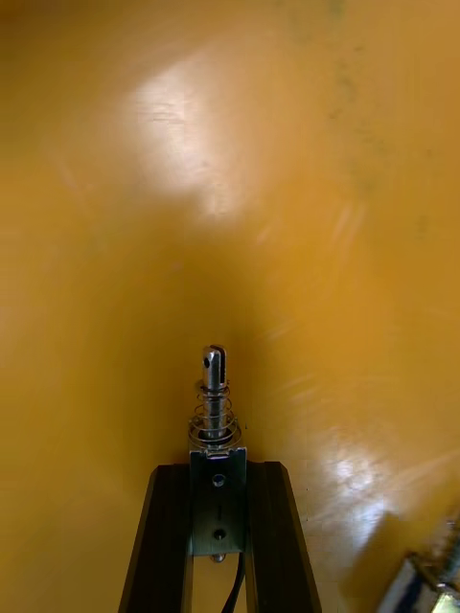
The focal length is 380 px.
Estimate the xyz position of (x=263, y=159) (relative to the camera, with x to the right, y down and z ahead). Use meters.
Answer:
(0.010, -0.034, 0.092)

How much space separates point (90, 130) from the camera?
0.088 metres

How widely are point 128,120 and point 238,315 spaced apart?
54mm

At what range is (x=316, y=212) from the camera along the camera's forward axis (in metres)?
0.095

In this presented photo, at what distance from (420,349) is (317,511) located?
5.6 cm

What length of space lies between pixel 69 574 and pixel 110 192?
10.7 centimetres

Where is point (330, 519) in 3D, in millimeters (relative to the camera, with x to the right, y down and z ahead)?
(32, 66, 110)

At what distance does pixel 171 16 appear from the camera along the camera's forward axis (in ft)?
0.279

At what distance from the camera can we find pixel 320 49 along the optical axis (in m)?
0.089

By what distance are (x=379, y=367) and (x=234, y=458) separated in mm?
47

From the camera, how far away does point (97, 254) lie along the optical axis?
0.092 metres

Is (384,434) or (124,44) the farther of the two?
(384,434)

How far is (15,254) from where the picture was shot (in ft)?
0.297

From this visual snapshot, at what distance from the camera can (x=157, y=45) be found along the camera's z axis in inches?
3.38

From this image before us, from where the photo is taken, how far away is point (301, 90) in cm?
9.0

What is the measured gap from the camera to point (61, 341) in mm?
95

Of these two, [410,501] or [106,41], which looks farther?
[410,501]

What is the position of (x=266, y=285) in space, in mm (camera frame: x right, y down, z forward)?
(12, -3, 97)

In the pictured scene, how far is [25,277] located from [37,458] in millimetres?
49

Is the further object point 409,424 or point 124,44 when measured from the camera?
point 409,424
